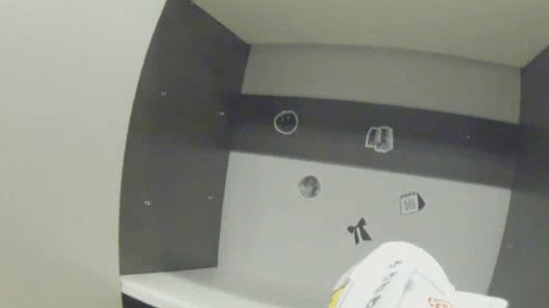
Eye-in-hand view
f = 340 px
Determine whether point (x=436, y=8) or point (x=288, y=169) is closer to the camera.
Answer: Point (x=436, y=8)
Determine whether point (x=434, y=206) or the white shoe at (x=397, y=304) is closer to the camera.
Answer: The white shoe at (x=397, y=304)
Determine whether point (x=283, y=145) or point (x=545, y=207) is closer to the camera.
Answer: Point (x=545, y=207)
Determine whether point (x=300, y=102) or point (x=502, y=212) is closer to the camera.
Answer: Point (x=502, y=212)
Judging from the image, how far is the white shoe at (x=397, y=304) from point (x=300, y=102) (m)? No need to be exact.
Answer: ~0.48 metres
